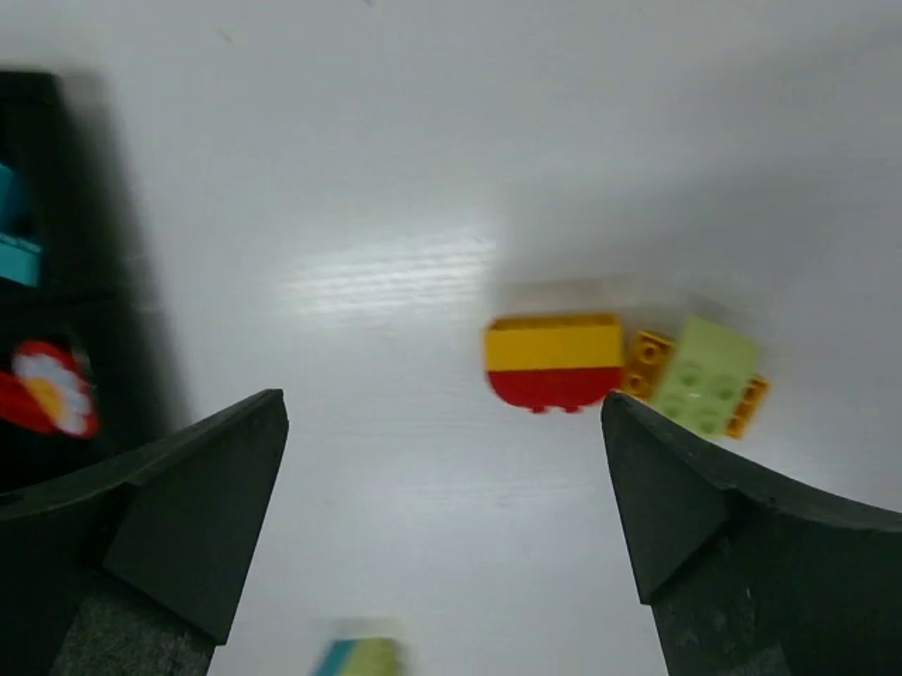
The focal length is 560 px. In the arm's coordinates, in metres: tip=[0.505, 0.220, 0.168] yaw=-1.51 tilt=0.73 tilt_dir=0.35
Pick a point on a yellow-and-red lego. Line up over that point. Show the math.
Yellow-and-red lego: at (558, 359)
Going straight down, the gripper lands at: (513, 331)
Gap right in the picture ~ 0.021 m
Gap up in the picture ~ -0.012 m
Picture right, in the arm's axes = (cos(yaw), sin(yaw)) = (cos(-1.51), sin(-1.51)) = (0.061, -0.998)
Picture up, in the arm's axes = (-sin(yaw), cos(yaw)) = (0.998, 0.061)
Move = gap right * picture right + gap up * picture up = 0.021 * (0.061, -0.998) + (-0.012) * (0.998, 0.061) = (-0.011, -0.022) m
Target = tip + move = (0.505, 0.220) + (-0.011, -0.022) = (0.494, 0.198) m
Length of the move = sqrt((-0.011)**2 + (-0.022)**2) = 0.025 m
Lined up already (within 0.02 m)? 0.025 >= 0.02, so no
